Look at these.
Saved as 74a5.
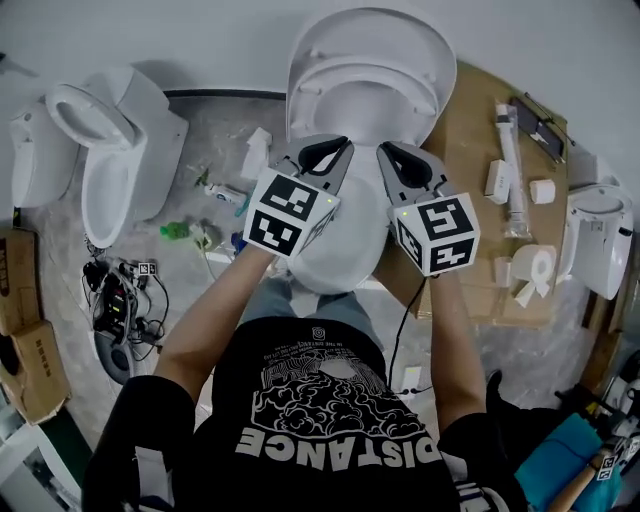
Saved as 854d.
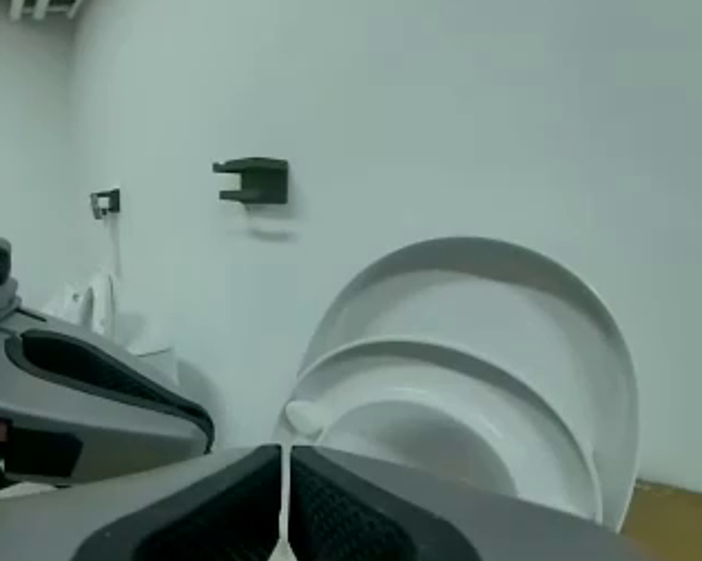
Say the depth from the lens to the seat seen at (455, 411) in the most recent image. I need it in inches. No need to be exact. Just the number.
10
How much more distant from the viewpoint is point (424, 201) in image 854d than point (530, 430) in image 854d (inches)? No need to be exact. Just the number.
14
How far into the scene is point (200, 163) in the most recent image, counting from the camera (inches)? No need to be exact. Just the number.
37
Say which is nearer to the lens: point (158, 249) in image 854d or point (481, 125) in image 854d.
point (481, 125) in image 854d
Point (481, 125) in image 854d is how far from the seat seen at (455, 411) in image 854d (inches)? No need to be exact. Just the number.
18
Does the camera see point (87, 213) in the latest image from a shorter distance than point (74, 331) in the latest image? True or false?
false
